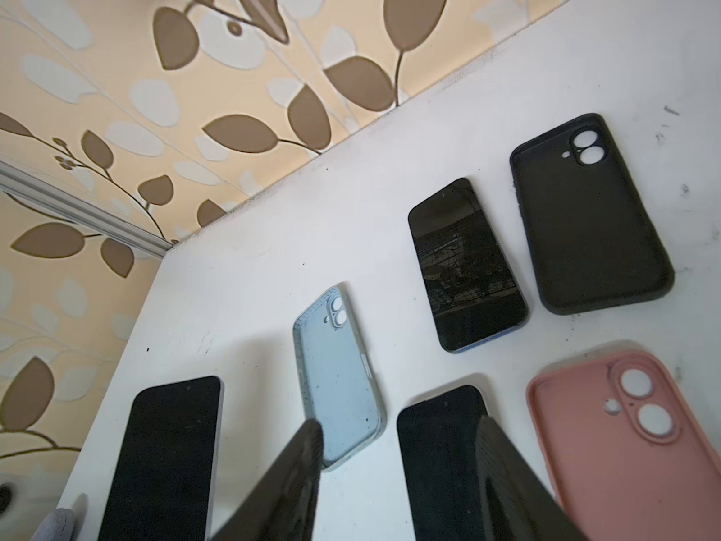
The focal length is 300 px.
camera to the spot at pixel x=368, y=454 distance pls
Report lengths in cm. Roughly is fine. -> 24 cm
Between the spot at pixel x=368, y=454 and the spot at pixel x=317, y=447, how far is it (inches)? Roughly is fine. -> 7 in
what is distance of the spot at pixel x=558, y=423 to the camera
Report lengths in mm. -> 168 mm
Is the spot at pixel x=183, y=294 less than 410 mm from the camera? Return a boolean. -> false
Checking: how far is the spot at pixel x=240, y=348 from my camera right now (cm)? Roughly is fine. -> 42 cm
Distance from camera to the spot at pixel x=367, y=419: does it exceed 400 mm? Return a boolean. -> false
